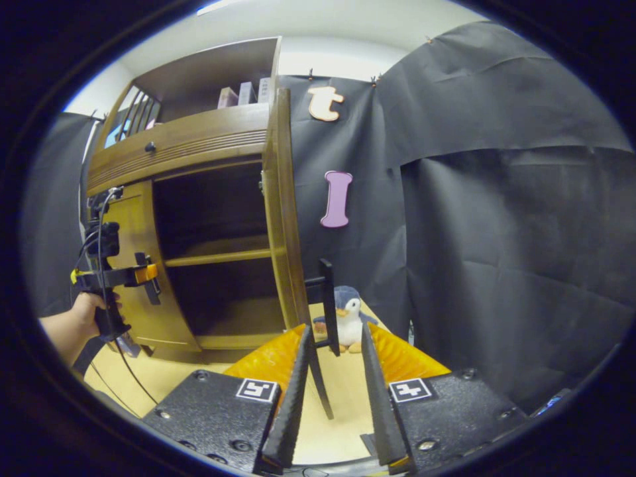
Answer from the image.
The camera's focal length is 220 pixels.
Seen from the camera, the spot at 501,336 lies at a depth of 391 millimetres.
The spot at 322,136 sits 967 millimetres from the camera.
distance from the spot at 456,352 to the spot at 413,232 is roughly 620 millimetres
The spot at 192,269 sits 699 millimetres from the camera.
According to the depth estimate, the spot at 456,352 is 561 millimetres from the camera.
